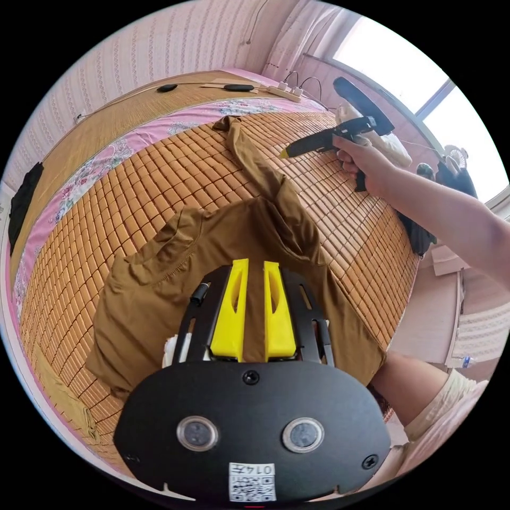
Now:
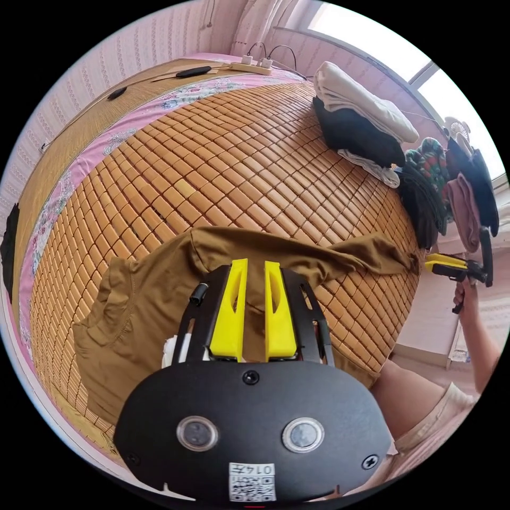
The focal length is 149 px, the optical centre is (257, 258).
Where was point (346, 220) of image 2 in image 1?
[356, 217]
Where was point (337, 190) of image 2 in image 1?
[350, 197]
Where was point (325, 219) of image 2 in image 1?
[342, 214]
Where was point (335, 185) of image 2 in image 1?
[348, 194]
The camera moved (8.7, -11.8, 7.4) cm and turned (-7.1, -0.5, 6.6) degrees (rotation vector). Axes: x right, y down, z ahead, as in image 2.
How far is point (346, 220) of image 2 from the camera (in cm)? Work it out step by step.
Same point in image 1: (356, 217)
Lens distortion: too large to triangulate
Depth by eye ≈ 28.4 cm
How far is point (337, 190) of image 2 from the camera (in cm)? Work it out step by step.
Same point in image 1: (350, 197)
Lens distortion: too large to triangulate
Depth by eye ≈ 29.4 cm
